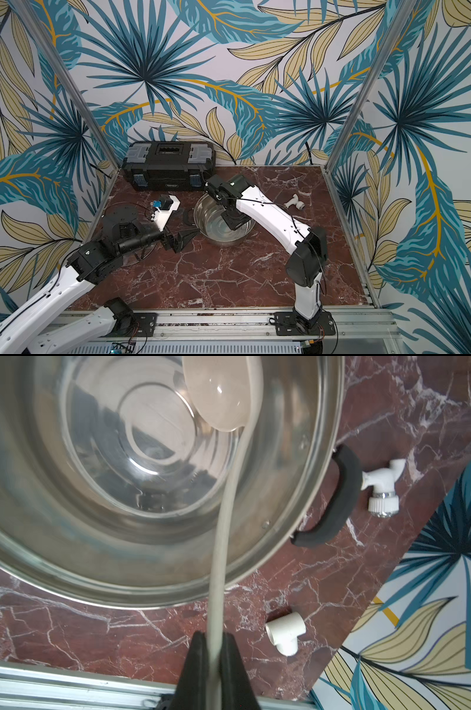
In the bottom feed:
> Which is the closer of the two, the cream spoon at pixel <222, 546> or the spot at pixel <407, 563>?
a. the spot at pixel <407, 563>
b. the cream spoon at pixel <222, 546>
b
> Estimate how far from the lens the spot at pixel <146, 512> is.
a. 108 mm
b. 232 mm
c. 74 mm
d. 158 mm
b
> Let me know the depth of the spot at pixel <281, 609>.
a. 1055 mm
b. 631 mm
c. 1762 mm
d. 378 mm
d
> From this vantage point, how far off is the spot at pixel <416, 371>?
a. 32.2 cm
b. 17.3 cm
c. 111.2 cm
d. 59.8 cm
a
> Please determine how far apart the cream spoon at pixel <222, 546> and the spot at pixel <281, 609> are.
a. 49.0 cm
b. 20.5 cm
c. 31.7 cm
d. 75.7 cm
c
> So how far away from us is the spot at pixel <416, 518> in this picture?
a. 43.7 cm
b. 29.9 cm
a
